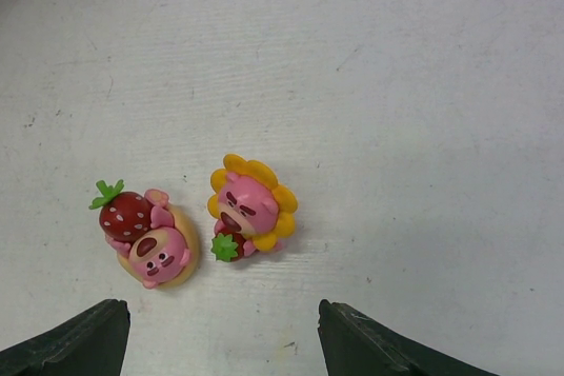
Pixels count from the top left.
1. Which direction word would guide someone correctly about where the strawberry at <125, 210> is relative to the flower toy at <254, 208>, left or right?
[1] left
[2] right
[1]
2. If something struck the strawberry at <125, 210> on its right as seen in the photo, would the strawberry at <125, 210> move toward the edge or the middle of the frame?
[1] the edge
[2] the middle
[1]
